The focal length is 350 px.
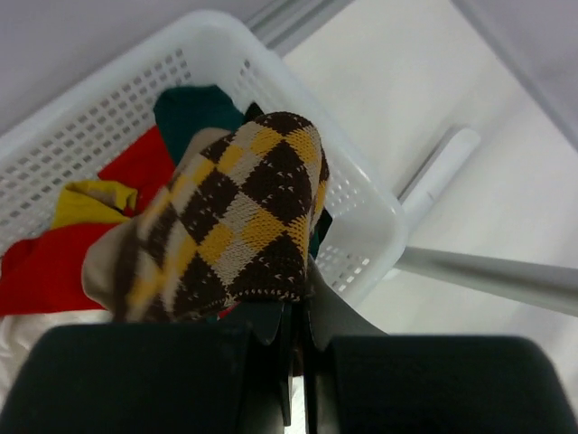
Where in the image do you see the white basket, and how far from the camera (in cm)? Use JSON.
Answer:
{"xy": [108, 99], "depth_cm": 27.4}

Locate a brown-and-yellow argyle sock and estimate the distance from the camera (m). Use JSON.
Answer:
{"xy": [244, 208], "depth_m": 0.116}

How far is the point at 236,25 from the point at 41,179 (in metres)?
0.202

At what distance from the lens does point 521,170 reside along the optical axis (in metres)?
0.460

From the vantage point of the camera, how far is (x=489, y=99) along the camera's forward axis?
18.16 inches

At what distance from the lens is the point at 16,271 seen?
0.289 meters

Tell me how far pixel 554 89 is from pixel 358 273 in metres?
0.412

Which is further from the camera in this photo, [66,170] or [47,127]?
[66,170]

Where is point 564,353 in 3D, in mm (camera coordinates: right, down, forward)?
(344, 173, 443)

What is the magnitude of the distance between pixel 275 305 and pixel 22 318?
298 mm

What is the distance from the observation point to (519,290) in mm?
218

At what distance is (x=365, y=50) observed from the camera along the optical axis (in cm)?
43.0

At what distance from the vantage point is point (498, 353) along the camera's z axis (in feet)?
0.105

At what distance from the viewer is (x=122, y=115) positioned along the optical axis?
0.299 m

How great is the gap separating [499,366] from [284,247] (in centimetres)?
7.8

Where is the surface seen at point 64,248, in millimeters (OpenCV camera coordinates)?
(-191, 25, 291)

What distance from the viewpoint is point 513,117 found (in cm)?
46.7

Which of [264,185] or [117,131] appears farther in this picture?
[117,131]

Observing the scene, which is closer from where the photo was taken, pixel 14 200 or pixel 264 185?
pixel 264 185
